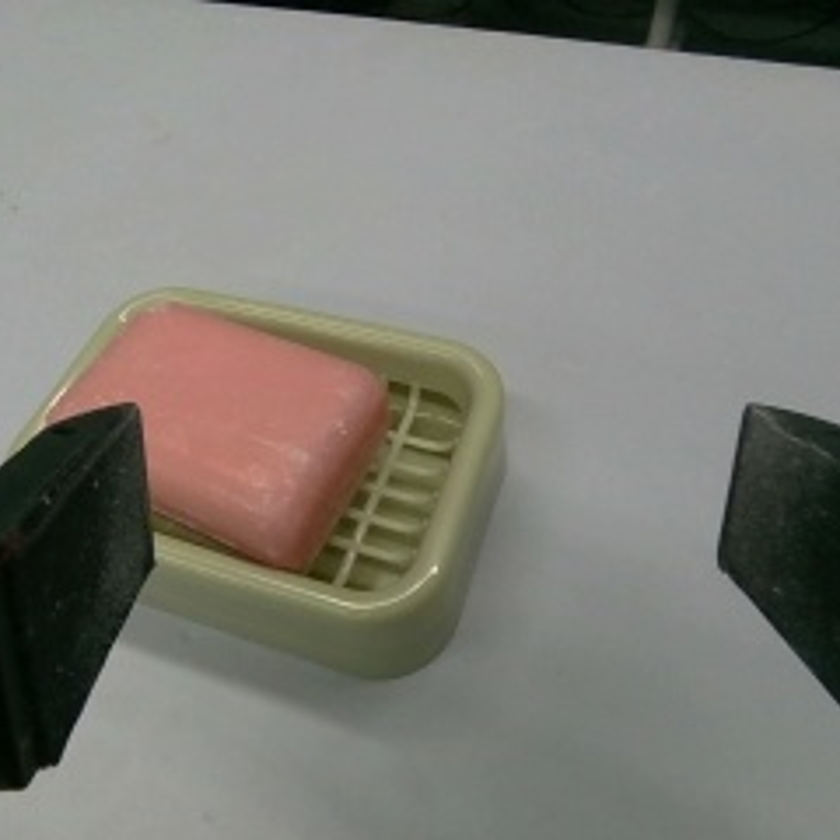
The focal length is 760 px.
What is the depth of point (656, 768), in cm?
17.0
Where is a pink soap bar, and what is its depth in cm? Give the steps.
Pixel: (264, 411)
Endpoints: (96, 358), (356, 488)
Apparent span = √((356 − 96)² + (488 − 358)²) = 291 px
Actual span ≈ 7.6 cm
Depth = focal length × actual span / apparent span = 760 × 7.6 / 291 = 19.8 cm
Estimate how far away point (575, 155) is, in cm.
30.3
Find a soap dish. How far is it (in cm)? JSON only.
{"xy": [365, 614], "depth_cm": 16.5}
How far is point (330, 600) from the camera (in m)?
0.167
